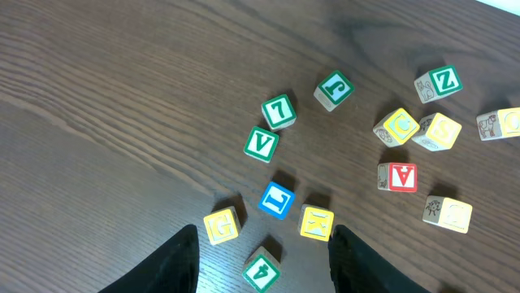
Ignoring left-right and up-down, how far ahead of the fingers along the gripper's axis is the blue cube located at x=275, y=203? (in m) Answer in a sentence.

The axial distance from the jaws to the blue cube located at x=275, y=203 is 0.149 meters.

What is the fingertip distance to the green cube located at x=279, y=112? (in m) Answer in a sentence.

The straight-line distance between the gripper tips and the green cube located at x=279, y=112 is 0.203 meters.

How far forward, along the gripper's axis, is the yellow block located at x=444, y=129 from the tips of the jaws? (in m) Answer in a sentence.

The approach-axis offset between the TCP and the yellow block located at x=444, y=129 is 0.188 meters.

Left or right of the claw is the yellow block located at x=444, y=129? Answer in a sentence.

For alignment with the yellow block located at x=444, y=129, the direction of travel is right.

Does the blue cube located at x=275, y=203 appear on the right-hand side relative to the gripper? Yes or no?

yes

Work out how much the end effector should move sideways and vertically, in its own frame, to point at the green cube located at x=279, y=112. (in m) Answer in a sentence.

The sideways and vertical offset from the gripper's axis to the green cube located at x=279, y=112 is 0.019 meters to the right and 0.020 meters down.

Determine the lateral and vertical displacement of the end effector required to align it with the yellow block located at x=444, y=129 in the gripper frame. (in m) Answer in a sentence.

The alignment correction needed for the yellow block located at x=444, y=129 in the end effector's frame is 0.195 meters to the right and 0.033 meters down.

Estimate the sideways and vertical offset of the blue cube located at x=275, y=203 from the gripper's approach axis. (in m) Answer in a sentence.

To line the gripper up with the blue cube located at x=275, y=203 in its own frame, it should move 0.014 meters to the right and 0.101 meters down.

